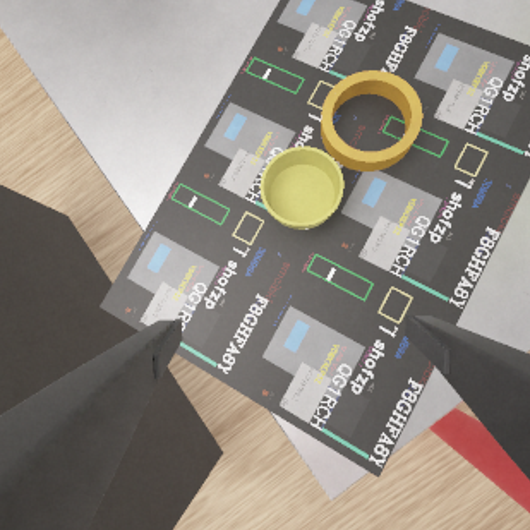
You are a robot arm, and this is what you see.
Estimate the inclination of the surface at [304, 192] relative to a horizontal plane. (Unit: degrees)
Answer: 0
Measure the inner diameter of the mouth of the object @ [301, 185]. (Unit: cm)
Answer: 7.3
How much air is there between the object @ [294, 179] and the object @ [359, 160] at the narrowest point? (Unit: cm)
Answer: 1.2
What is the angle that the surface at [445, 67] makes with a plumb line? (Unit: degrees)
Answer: 90
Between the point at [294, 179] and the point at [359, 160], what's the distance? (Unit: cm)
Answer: 6.7
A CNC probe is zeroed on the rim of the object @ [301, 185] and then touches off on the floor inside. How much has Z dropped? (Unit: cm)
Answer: 2.8
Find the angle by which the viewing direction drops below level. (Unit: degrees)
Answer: 79
